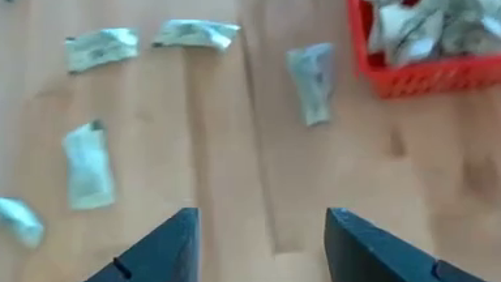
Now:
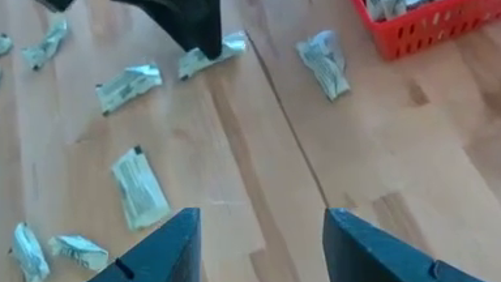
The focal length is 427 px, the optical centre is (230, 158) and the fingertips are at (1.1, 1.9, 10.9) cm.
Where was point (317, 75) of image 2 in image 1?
[300, 93]
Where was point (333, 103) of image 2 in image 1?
[308, 130]
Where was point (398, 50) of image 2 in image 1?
[390, 93]
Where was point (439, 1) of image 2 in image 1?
[444, 61]
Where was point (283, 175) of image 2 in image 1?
[237, 195]
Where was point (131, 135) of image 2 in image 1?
[93, 105]
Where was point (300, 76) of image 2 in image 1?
[282, 90]
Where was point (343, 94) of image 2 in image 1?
[321, 123]
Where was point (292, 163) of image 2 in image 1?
[250, 185]
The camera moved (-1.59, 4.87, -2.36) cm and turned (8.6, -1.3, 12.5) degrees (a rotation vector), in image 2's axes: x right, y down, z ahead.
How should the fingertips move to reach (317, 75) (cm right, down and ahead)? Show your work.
Match in image 1: (300, 93)
Lens distortion: small
With the camera's turn undone = (300, 93) rotated by (-8.6, 1.3, -12.5) degrees = (300, 143)
Parallax in y = 143 - 75 = 68 px
Pixels from centre = 143 - 158 = -15 px
Depth = (focal length * move down - pixels from centre * move ahead) / parallax = (427 * 4.87 - (-15) * (-2.36)) / 68 = (2079.49 - 35.4) / 68 = 2044.09 / 68 = 30.1 cm
Right of the camera = (x - centre x) * depth / focal length = (317 - 230) * 30.1 / 427 = 6.1 cm
Down from the camera = (y - centre y) * depth / focal length = (75 - 158) * 30.1 / 427 = -5.9 cm
From the fingertips = (right, down, depth) - fingertips = (6.1, -5.9, 30.1) - (1.1, 1.9, 10.9) = (5.0, -7.8, 19.2) cm
Is that point where the fingertips would close? no
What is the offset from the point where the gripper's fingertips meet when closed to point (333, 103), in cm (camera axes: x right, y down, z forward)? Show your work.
Match in image 1: (308, 130)
Lens distortion: small
With the camera's turn undone = (308, 130) rotated by (-8.6, 1.3, -12.5) degrees = (317, 176)
Parallax in y = 176 - 103 = 73 px
Pixels from centre = 176 - 158 = 18 px
Depth = (focal length * move down - pixels from centre * move ahead) / parallax = (427 * 4.87 - 18 * (-2.36)) / 73 = (2079.49 - (-42.48)) / 73 = 2121.97 / 73 = 29.1 cm
Right of the camera = (x - centre x) * depth / focal length = (333 - 230) * 29.1 / 427 = 7.0 cm
Down from the camera = (y - centre y) * depth / focal length = (103 - 158) * 29.1 / 427 = -3.7 cm
From the fingertips = (right, down, depth) - fingertips = (7.0, -3.7, 29.1) - (1.1, 1.9, 10.9) = (5.9, -5.6, 18.2) cm
Is that point where the fingertips would close? no
